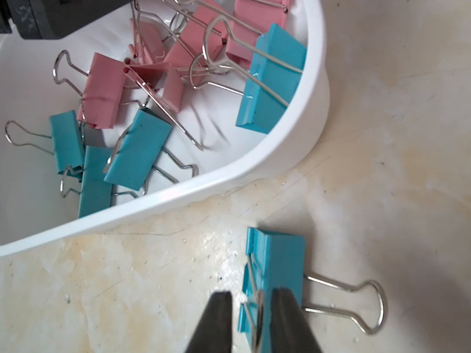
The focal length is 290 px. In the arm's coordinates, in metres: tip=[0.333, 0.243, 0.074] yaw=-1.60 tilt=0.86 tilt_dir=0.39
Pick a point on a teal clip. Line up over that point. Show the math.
Teal clip: at (275, 251)
Spot straight below the gripper: (295, 292)
Offset right in the picture ≈ -0.005 m
Offset up in the picture ≈ 0.017 m
Picture right, in the arm's axes = (cos(yaw), sin(yaw)) = (cos(-1.60), sin(-1.60)) = (-0.029, -1.000)
Picture up, in the arm's axes = (-sin(yaw), cos(yaw)) = (1.000, -0.029)
Move = offset right * picture right + offset up * picture up = -0.005 * (-0.029, -1.000) + 0.017 * (1.000, -0.029) = (0.017, 0.005) m
Goal = tip + move = (0.333, 0.243) + (0.017, 0.005) = (0.350, 0.248) m
Length of the move = sqrt(0.017^2 + 0.005^2) = 0.018 m
Lined up to begin with (within 0.02 m)? 0.018 < 0.02, so yes
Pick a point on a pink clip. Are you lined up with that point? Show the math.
Pink clip: at (252, 12)
Spot straight below the gripper: (295, 292)
Offset right in the picture ≈ -0.017 m
Offset up in the picture ≈ 0.146 m
Picture right, in the arm's axes = (cos(yaw), sin(yaw)) = (cos(-1.60), sin(-1.60)) = (-0.029, -1.000)
Picture up, in the arm's axes = (-sin(yaw), cos(yaw)) = (1.000, -0.029)
Move = offset right * picture right + offset up * picture up = -0.017 * (-0.029, -1.000) + 0.146 * (1.000, -0.029) = (0.146, 0.013) m
Goal = tip + move = (0.333, 0.243) + (0.146, 0.013) = (0.479, 0.256) m
Length of the move = sqrt(0.146^2 + 0.013^2) = 0.147 m
Lined up (within 0.02 m)? 0.147 >= 0.02, so no
